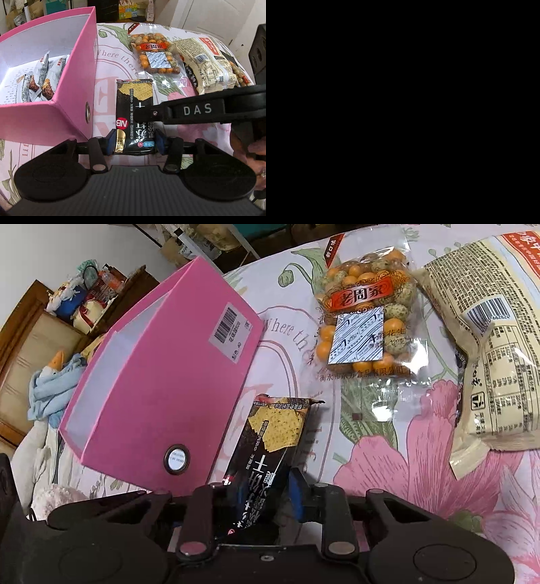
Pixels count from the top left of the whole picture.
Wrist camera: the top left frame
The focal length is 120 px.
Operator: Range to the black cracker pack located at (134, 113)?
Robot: 16 centimetres.
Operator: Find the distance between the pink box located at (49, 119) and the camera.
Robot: 7 centimetres.
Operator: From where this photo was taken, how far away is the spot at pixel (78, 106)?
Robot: 10 centimetres.
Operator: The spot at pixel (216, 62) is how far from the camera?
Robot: 22 centimetres.
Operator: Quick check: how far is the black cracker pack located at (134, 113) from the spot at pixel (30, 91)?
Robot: 19 centimetres.
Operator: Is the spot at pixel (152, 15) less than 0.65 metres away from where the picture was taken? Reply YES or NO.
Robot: NO.
